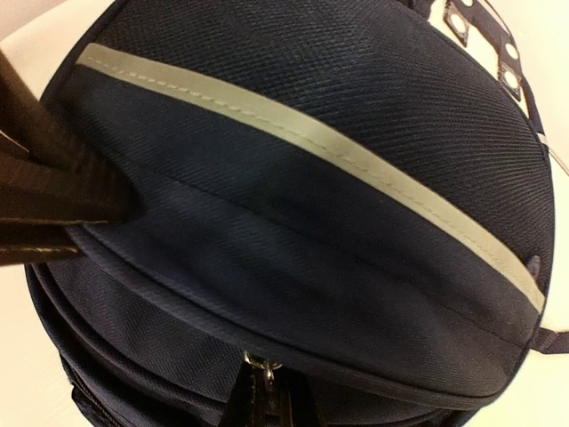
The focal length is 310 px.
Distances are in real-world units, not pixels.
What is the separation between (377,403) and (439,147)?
88mm

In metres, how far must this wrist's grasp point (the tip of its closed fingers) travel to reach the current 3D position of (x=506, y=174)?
0.110

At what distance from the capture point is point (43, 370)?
0.157 m

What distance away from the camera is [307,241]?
0.079 meters

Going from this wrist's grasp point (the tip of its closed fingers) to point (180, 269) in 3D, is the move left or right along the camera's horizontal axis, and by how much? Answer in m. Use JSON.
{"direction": "left", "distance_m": 0.026}

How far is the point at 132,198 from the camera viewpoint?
0.233 ft

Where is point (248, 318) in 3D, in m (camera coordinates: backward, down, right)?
(-0.071, 0.025, -0.007)

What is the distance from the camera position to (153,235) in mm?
72

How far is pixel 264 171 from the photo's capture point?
0.249 feet

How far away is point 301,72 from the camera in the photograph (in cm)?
7.8

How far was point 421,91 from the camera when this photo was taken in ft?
0.287

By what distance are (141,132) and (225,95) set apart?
24mm

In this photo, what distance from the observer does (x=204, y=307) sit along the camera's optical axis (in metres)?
0.070

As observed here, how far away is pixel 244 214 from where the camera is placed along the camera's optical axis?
7.6 centimetres

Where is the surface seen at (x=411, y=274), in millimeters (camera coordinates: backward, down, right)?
(-85, 18, 40)

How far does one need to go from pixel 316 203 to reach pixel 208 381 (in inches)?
2.64

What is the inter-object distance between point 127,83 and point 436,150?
9.4cm

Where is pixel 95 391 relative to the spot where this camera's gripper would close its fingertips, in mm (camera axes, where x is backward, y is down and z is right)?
(-4, 24, -79)

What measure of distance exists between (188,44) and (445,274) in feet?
0.337

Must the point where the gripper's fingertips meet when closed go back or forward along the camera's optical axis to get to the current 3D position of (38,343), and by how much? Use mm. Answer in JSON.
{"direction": "forward", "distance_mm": 71}

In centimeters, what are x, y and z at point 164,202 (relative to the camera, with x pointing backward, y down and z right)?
(-7.3, -0.3, -2.8)

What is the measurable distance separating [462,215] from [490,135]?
3.8 cm
